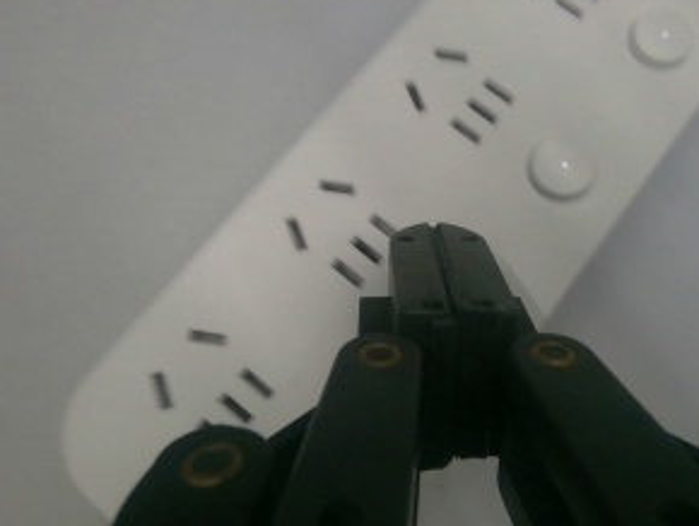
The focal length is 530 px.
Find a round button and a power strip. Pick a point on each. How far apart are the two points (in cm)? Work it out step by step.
Round button: at (661, 39), depth ≈ 12.5 cm
Power strip: at (497, 131), depth ≈ 12.1 cm
Offset across the image ≈ 4.7 cm
Depth offset = 12.5 - 12.1 = 0.4 cm
Distance = √(offset across the image² + depth offset²) = √(4.7² + 0.4²) = 4.7 cm
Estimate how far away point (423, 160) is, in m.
0.120
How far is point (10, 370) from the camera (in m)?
0.138
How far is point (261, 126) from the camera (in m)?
0.155
